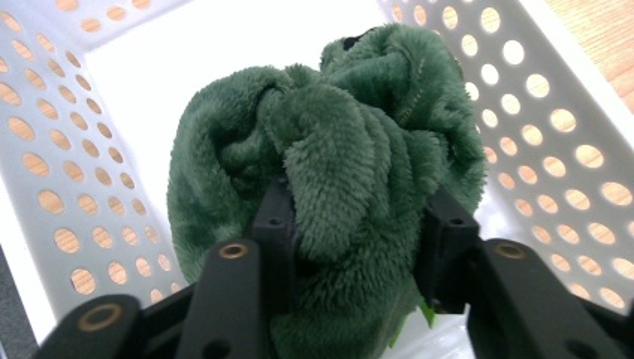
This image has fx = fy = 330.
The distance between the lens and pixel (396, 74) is 0.090 meters.
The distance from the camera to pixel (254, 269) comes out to 0.064 meters.
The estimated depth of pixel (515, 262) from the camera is 0.066 meters.
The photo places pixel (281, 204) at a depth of 0.081 meters.
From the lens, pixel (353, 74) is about 0.092 meters away.
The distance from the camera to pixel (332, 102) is 0.080 meters.
